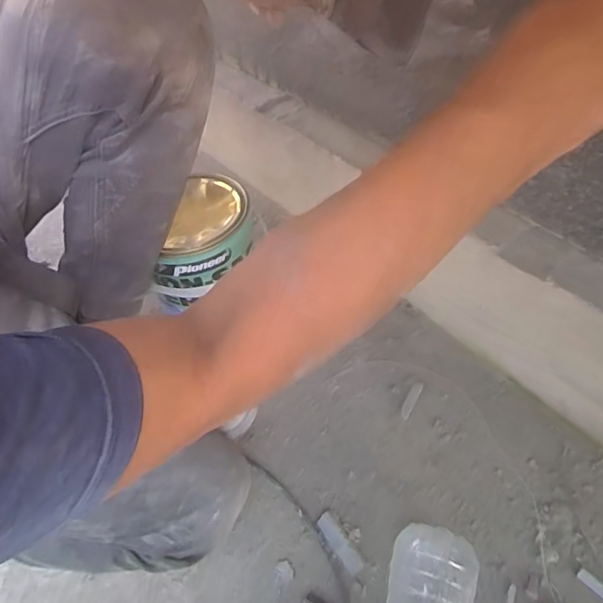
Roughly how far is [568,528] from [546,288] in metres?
0.260

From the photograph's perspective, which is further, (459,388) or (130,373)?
(459,388)

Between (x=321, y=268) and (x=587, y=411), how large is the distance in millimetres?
453

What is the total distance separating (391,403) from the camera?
1.990 ft

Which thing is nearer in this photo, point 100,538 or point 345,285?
point 345,285

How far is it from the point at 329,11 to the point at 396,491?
1.601 ft

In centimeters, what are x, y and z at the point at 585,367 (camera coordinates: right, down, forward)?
(30.5, 7.1, 49.3)

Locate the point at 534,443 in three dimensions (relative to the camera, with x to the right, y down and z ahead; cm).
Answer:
(28.2, 17.2, 55.5)

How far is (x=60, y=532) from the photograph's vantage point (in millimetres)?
399

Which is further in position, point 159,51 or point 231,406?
point 159,51

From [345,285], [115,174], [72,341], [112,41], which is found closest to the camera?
[72,341]

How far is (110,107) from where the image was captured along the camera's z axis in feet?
1.164

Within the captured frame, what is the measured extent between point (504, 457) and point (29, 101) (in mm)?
600

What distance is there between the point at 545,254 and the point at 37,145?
0.502 metres

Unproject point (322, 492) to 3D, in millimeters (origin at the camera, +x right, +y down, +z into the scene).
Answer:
(24, 224, 538)

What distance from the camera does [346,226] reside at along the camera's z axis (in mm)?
222

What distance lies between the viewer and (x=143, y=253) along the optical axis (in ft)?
1.566

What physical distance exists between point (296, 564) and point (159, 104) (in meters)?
0.469

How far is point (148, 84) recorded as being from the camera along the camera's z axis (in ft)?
1.147

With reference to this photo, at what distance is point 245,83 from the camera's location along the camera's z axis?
830 millimetres

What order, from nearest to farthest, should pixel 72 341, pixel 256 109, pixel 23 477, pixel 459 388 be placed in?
pixel 23 477, pixel 72 341, pixel 459 388, pixel 256 109

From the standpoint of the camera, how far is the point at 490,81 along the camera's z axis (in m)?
0.198

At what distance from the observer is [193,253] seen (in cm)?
54.8
